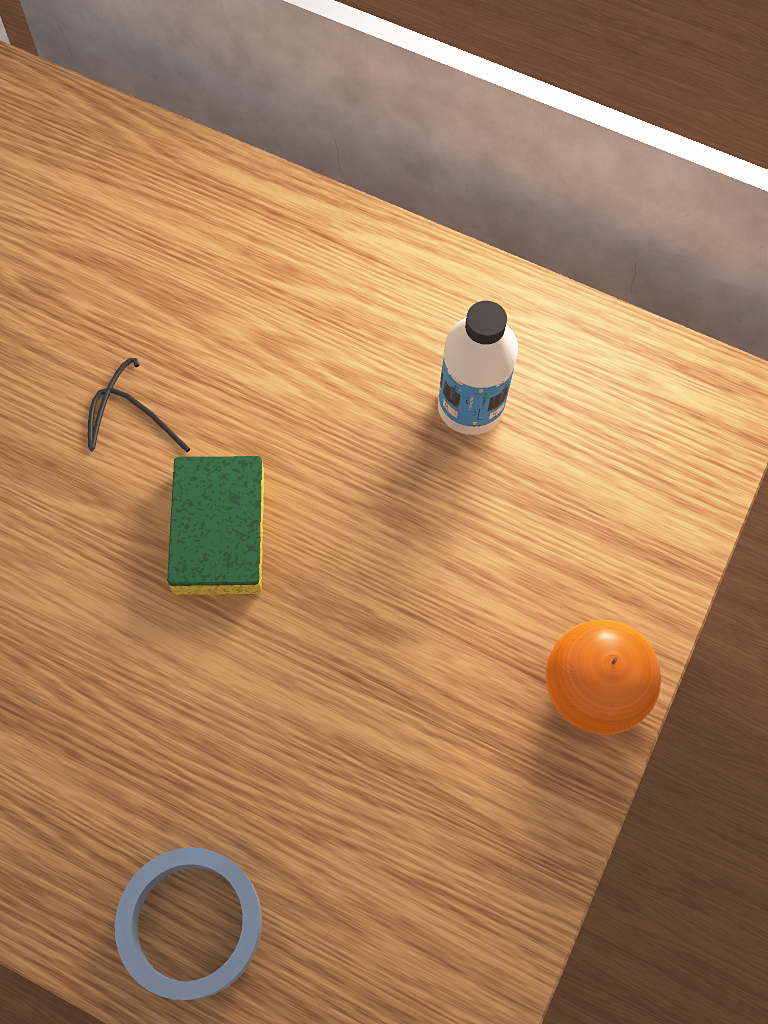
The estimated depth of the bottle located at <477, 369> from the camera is 88.6 cm.
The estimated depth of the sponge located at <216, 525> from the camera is 91.3 cm.
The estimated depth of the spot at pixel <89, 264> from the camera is 103.7 cm.
